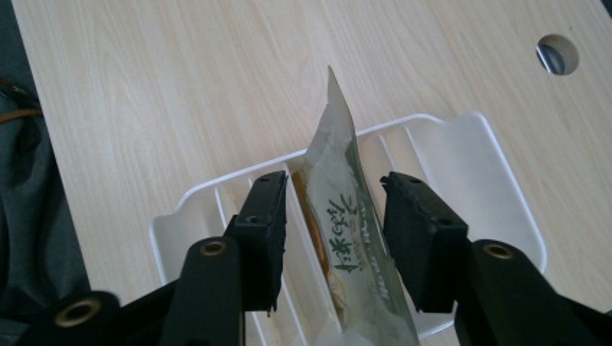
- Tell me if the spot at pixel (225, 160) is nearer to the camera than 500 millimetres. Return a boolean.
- true
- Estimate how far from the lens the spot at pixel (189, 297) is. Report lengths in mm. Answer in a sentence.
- Measured from the camera, the spot at pixel (189, 297) is 56 millimetres away.
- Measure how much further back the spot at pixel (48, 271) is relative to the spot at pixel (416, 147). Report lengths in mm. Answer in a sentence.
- The distance from the camera to the spot at pixel (48, 271) exceeds that to the spot at pixel (416, 147) by 58 millimetres.
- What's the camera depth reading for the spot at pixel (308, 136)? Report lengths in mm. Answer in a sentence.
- The depth of the spot at pixel (308, 136) is 305 millimetres.
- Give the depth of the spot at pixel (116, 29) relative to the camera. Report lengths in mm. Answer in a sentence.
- The camera sees the spot at pixel (116, 29) at a depth of 309 millimetres.
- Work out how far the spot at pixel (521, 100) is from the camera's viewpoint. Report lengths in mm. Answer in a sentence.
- The distance from the camera to the spot at pixel (521, 100) is 330 millimetres.
